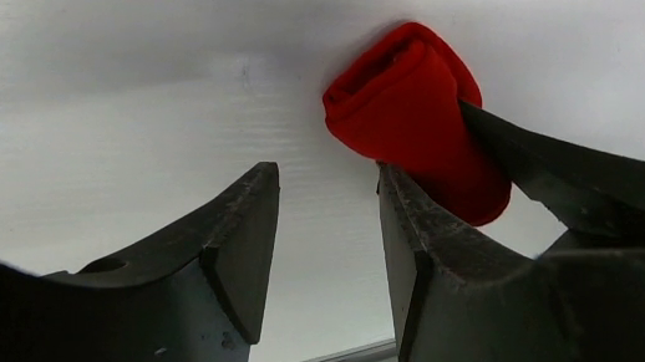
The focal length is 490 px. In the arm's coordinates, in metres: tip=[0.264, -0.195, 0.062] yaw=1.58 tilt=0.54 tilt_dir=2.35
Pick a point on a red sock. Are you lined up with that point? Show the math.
Red sock: at (391, 108)
Going straight down, the gripper lands at: (278, 99)
Offset right in the picture ~ 0.036 m
Offset up in the picture ~ 0.001 m
Picture right, in the arm's axes = (cos(yaw), sin(yaw)) = (cos(1.58), sin(1.58)) = (-0.009, 1.000)
Picture up, in the arm's axes = (-sin(yaw), cos(yaw)) = (-1.000, -0.009)
Move = offset right * picture right + offset up * picture up = 0.036 * (-0.009, 1.000) + 0.001 * (-1.000, -0.009) = (-0.001, 0.036) m
New position = tip + move = (0.264, -0.195) + (-0.001, 0.036) = (0.263, -0.159) m
Distance to move = sqrt((-0.001)**2 + 0.036**2) = 0.036 m
Lined up (within 0.02 m)? 0.036 >= 0.02, so no
